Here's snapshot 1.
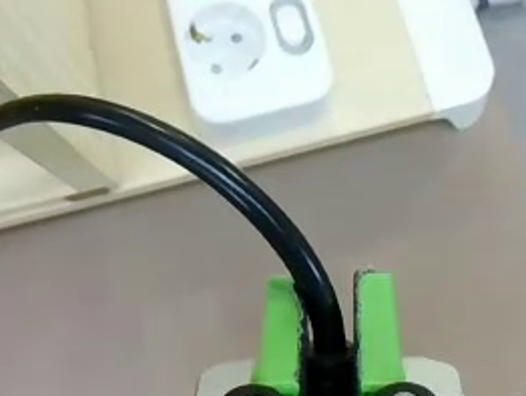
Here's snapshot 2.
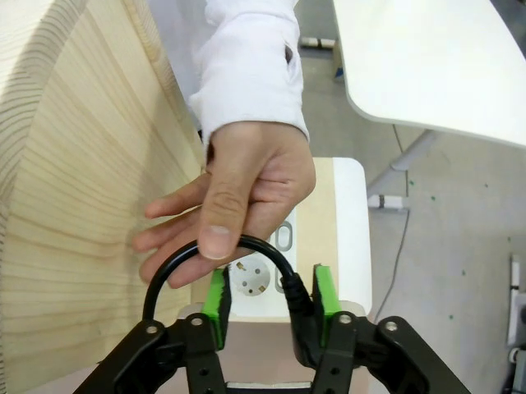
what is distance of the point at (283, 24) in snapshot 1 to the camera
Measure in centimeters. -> 33.9 cm
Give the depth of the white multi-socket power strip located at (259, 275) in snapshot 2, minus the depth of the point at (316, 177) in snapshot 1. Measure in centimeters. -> -12.8 cm
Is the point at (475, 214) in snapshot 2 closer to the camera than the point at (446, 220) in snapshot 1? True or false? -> false
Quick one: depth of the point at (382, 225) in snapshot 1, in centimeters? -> 41.3 cm
